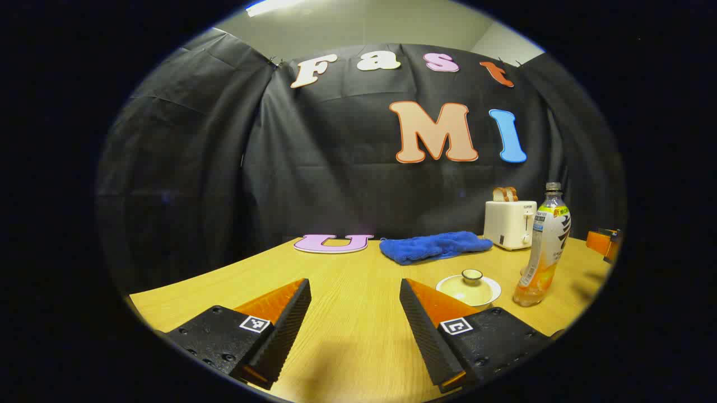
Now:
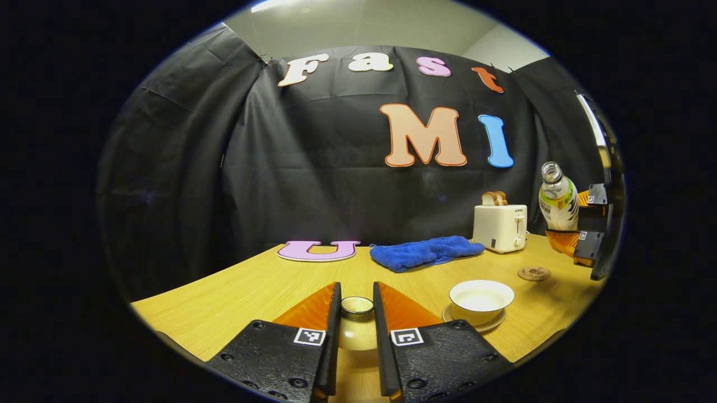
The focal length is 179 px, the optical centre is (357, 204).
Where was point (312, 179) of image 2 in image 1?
[328, 176]
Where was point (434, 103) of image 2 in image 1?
[444, 99]
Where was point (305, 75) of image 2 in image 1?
[315, 76]
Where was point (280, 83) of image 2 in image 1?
[292, 84]
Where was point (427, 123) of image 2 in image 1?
[436, 119]
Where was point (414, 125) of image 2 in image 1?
[423, 122]
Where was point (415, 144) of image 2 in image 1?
[426, 140]
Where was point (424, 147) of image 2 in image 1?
[434, 143]
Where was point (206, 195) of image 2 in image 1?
[228, 193]
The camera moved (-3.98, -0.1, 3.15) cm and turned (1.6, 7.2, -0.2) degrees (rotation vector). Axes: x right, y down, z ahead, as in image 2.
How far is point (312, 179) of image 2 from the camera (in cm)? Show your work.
Same point in image 1: (328, 176)
Lens distortion: small
Corrected for the turn = (328, 176) rotated by (-1.6, -7.2, 0.2) degrees = (305, 180)
Shift in x = 305 - 312 = -7 px, too small to triangulate
Depth by eye: about 77.6 cm
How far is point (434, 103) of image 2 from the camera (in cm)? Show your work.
Same point in image 1: (444, 99)
Lens distortion: too large to triangulate
Depth by eye: about 66.7 cm
